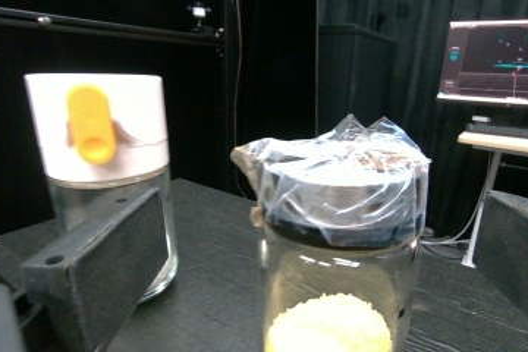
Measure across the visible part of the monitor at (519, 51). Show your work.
Physical span ≈ 34.9 cm
Edge pixels: (519, 21), (519, 106)
Span in pixels = 106 - 21 = 85 px
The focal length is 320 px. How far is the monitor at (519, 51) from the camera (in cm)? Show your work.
Depth = focal length × physical span / span in pixels = 320 × 34.9 / 85 = 131.4 cm
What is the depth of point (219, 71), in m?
1.362
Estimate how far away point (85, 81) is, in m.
0.130
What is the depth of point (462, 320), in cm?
18.3
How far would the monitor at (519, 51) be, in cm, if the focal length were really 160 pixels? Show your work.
Depth = focal length × physical span / span in pixels = 160 × 34.9 / 85 = 65.7 cm
